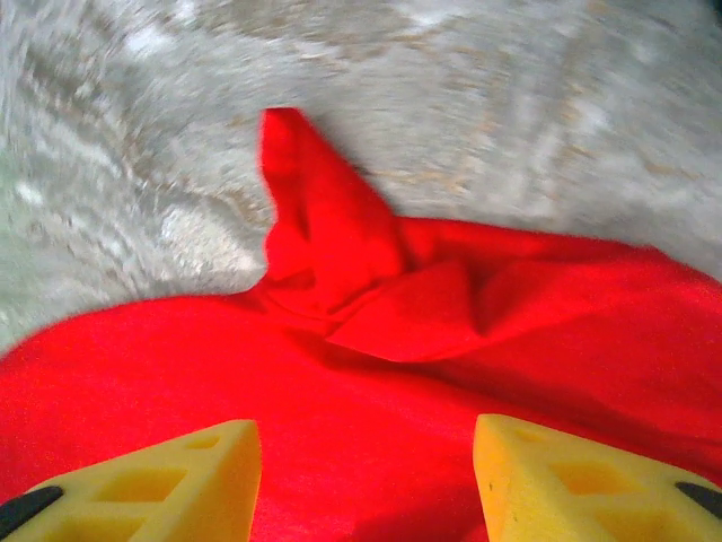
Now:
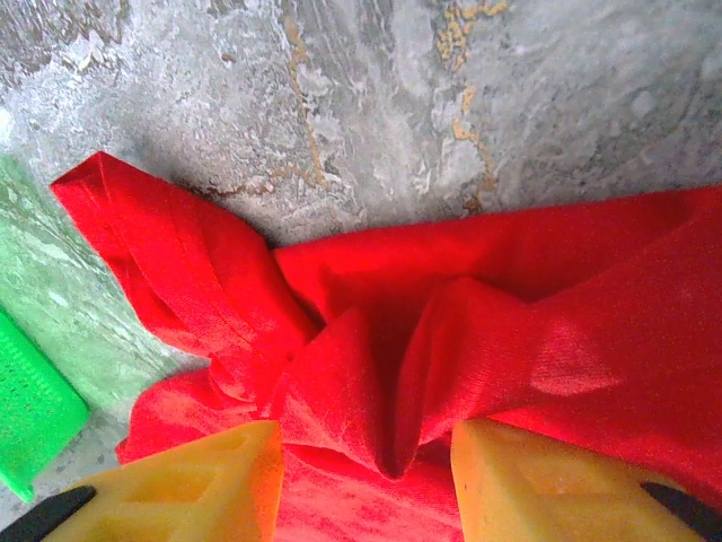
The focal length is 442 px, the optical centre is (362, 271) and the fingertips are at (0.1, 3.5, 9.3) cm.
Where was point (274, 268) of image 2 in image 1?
[392, 225]
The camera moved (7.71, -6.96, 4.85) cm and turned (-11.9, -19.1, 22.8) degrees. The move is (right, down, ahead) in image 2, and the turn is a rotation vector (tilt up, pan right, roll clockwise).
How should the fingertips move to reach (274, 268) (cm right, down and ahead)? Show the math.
In image 1: (392, 225)
Lens distortion: small
Corrected for the turn = (392, 225) rotated by (11.9, 19.1, -22.8) degrees = (508, 82)
Shift in x = 508 - 274 = 234 px
Pixels from centre = 508 - 362 = 146 px
Depth = (focal length × move right - pixels from centre × move ahead) / shift = (442 × 7.71 - 146 × 4.85) / 234 = (3407.82 - 708.1) / 234 = 2699.72 / 234 = 11.5 cm
Right of the camera = (x - centre x) × depth / focal length = (274 - 362) × 11.5 / 442 = -2.3 cm
Down from the camera = (y - centre y) × depth / focal length = (268 - 271) × 11.5 / 442 = -0.1 cm
Offset = (right, down, depth) - fingertips = (-2.3, -0.1, 11.5) - (0.1, 3.5, 9.3) = (-2.4, -3.6, 2.2) cm
Is that point where the fingertips would close? no
